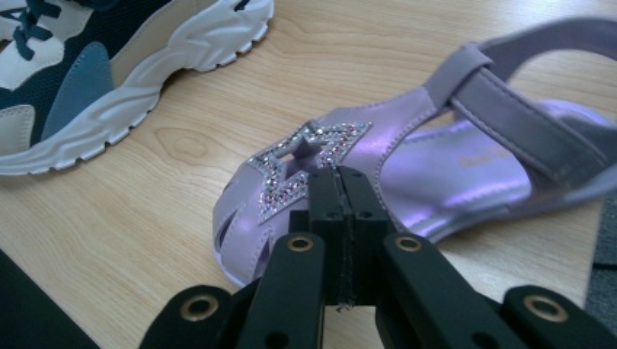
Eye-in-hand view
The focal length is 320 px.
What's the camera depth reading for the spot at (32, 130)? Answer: 17.9 cm
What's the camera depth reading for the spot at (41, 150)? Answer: 18.7 cm
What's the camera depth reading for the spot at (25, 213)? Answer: 19.0 cm
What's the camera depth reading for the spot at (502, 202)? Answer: 12.7 cm
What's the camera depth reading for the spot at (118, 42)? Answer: 18.1 cm
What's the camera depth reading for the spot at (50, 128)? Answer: 18.3 cm
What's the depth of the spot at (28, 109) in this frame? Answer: 17.3 cm
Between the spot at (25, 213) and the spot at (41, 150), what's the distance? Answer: 4.0 cm
